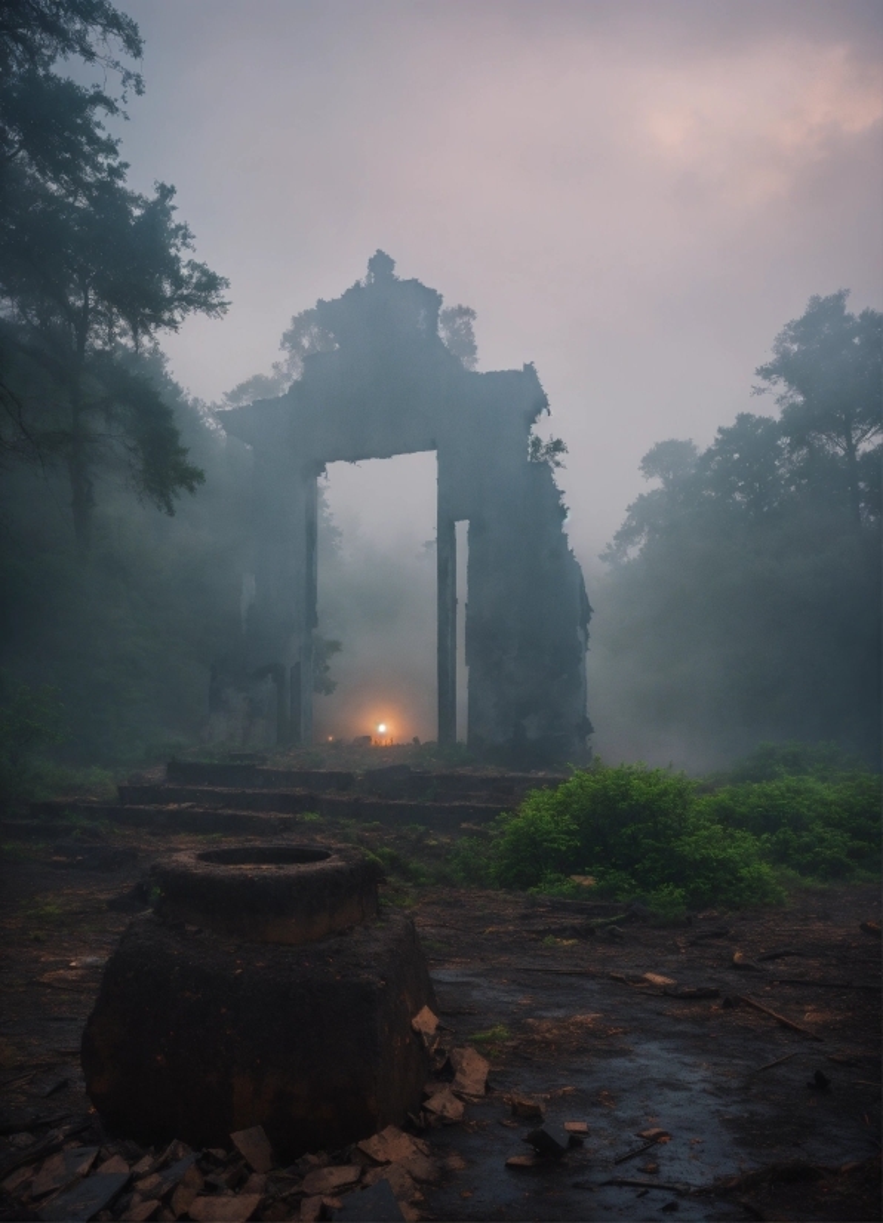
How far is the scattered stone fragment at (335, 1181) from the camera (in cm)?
262.7
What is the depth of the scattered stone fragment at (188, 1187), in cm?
252.5
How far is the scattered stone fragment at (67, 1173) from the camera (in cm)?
268.0
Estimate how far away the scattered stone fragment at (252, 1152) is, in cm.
275.4
